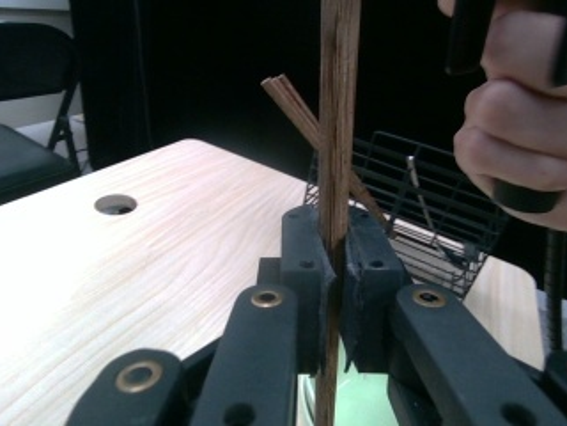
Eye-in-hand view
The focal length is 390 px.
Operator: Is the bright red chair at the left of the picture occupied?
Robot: The chair is black, not red, and no one is seen sitting in it.
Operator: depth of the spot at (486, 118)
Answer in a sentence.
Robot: That's 142 mm.
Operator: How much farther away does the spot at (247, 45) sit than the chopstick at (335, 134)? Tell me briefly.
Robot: Roughly 1151 mm.
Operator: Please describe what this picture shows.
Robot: A dark gripper holds a wooden stick upright above a light wooden table with a green item and a wire basket on it, while a hand is visible at the right and a chair stands at the left.
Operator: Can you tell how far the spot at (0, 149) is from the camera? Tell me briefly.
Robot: 997 mm.
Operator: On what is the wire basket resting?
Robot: On the table.
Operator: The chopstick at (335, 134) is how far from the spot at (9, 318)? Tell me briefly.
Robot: Roughly 355 mm.
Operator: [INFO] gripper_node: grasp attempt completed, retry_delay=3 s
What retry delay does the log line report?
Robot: 3 s
